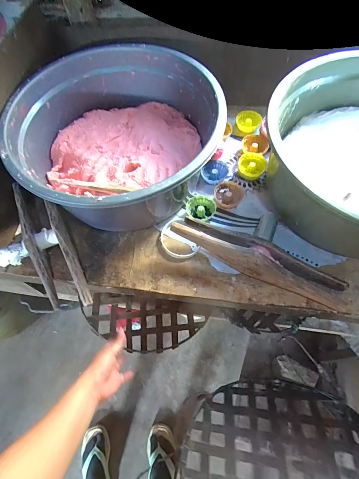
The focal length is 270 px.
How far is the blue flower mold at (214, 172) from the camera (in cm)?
63.4
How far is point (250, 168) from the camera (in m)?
0.61
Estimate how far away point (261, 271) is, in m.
0.47
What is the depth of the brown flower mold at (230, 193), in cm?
60.1
